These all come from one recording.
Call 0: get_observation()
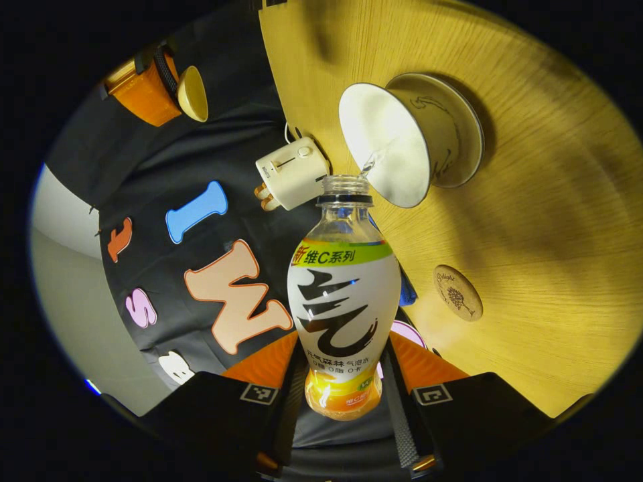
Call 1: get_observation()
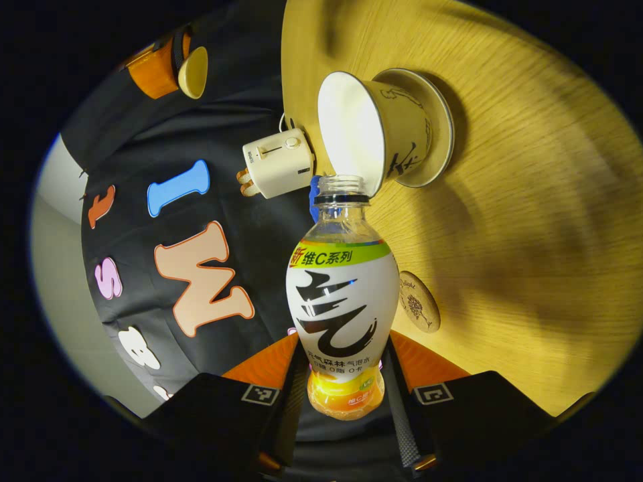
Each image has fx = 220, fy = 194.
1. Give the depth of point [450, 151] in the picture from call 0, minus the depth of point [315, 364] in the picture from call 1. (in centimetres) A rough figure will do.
-2 cm
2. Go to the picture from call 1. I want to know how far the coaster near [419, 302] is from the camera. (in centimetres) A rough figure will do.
23 cm
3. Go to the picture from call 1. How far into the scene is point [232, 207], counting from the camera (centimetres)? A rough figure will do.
69 cm
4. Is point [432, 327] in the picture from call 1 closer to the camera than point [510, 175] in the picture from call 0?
no
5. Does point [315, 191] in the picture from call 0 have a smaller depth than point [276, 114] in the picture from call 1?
yes
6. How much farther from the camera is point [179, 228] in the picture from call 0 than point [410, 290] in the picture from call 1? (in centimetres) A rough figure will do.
48 cm
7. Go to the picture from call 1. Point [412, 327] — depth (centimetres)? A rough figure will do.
30 cm
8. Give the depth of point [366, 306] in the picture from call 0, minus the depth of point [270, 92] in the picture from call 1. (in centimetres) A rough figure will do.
-57 cm
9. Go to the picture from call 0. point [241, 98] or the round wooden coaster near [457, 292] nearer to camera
the round wooden coaster near [457, 292]
